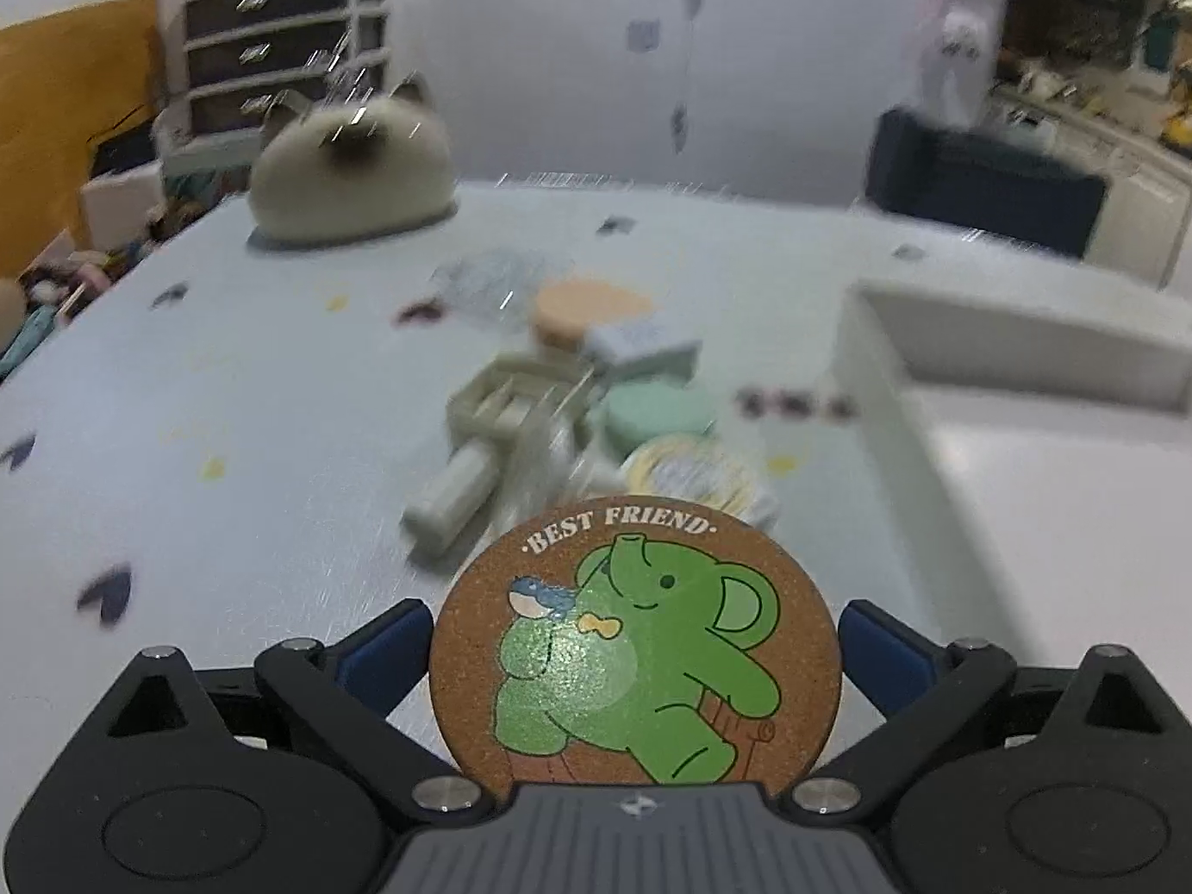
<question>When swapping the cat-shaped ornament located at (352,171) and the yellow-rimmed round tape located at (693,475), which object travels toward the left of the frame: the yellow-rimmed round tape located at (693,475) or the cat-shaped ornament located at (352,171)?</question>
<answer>the yellow-rimmed round tape</answer>
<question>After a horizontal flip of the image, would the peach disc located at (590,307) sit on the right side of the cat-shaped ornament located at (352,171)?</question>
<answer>no</answer>
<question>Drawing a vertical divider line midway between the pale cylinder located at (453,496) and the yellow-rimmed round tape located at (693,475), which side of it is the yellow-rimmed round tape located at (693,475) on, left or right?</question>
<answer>right</answer>
